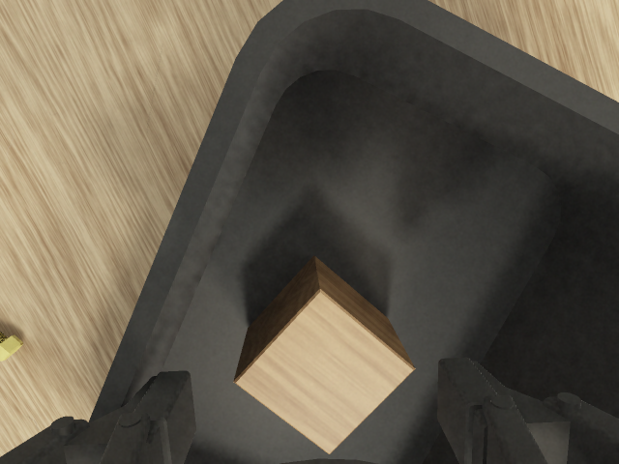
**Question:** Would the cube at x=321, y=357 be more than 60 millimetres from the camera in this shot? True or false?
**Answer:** true

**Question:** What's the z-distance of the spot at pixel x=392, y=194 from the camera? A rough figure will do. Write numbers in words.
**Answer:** one hundred sixty-nine millimetres

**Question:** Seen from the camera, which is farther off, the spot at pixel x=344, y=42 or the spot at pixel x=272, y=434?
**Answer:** the spot at pixel x=272, y=434

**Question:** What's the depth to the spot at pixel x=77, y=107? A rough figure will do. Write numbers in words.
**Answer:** one hundred sixty-one millimetres

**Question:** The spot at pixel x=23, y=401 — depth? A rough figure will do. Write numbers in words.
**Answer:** one hundred eighty-five millimetres

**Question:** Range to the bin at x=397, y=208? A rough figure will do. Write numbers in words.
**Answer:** one hundred seventy millimetres

